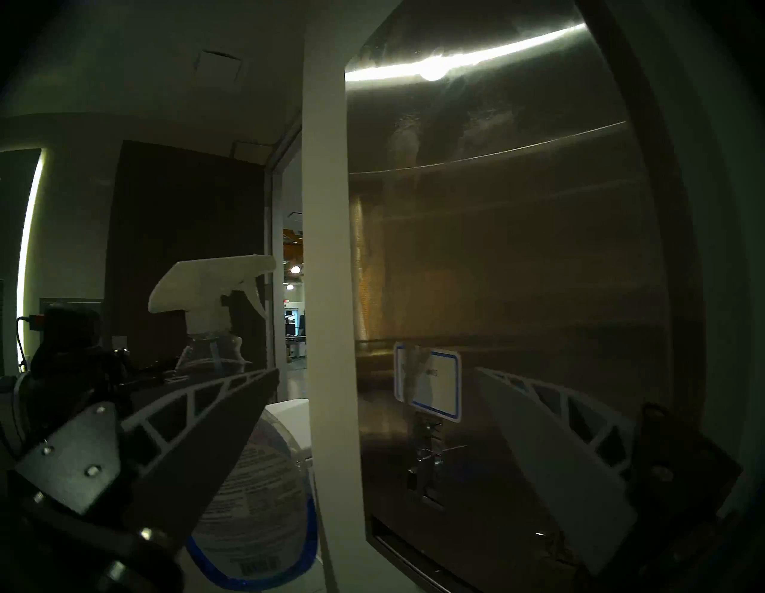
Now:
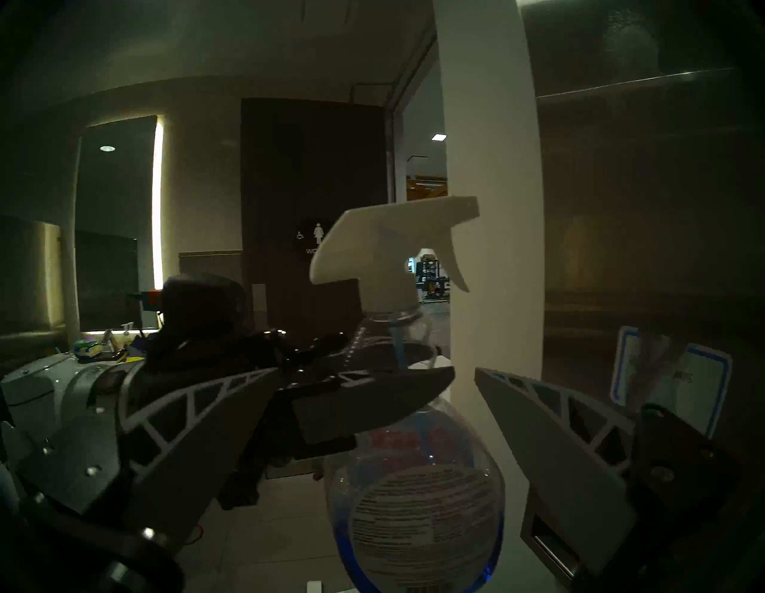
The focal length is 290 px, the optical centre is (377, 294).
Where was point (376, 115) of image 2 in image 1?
[256, 172]
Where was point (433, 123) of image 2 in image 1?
hidden
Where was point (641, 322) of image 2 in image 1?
[404, 339]
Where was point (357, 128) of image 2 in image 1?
[237, 181]
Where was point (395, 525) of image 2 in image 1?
[216, 500]
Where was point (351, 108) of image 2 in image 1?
[232, 161]
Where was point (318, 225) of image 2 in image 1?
hidden
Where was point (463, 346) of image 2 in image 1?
[316, 383]
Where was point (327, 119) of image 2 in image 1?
[207, 170]
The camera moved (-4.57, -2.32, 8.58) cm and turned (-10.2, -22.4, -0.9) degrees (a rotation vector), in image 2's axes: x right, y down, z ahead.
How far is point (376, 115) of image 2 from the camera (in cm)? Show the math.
Same point in image 1: (256, 172)
Lens distortion: small
With the camera's turn undone = (256, 172) rotated by (10.2, 22.4, 0.9) degrees = (373, 117)
Shift in x = 373 - 376 = -3 px, too small to triangulate
Estimated depth ≈ 182.4 cm
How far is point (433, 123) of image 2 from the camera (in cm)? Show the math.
Same point in image 1: hidden, so can't triangulate
Estimated depth ≈ 274.9 cm
